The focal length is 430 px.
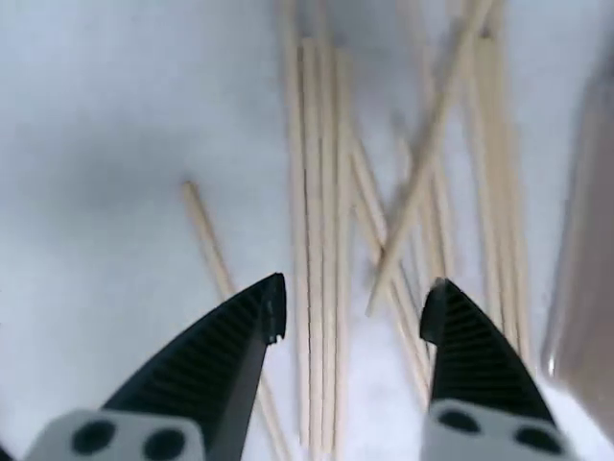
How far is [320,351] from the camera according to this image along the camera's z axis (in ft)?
0.658

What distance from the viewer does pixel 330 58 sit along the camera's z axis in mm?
164

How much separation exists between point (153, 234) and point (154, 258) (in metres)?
0.011

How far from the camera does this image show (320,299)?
7.59 inches

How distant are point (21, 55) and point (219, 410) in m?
0.152

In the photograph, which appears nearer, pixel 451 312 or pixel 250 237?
pixel 451 312

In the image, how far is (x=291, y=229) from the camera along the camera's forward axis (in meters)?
0.183

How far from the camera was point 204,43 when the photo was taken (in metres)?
0.161

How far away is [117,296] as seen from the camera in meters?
0.190

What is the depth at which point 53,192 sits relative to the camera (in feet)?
0.576

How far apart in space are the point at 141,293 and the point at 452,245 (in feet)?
0.444

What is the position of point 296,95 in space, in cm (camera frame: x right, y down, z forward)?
(-0.2, -4.9, 16.7)

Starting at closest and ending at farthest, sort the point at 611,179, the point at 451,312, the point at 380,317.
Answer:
the point at 451,312 → the point at 611,179 → the point at 380,317

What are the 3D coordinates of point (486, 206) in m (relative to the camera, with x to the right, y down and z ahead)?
(0.077, -0.008, 0.182)

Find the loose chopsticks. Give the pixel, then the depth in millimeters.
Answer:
(321,191), 178 millimeters

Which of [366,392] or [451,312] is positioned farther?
[366,392]

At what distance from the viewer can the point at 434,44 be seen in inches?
6.42

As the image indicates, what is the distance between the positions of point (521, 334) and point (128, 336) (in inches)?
6.96
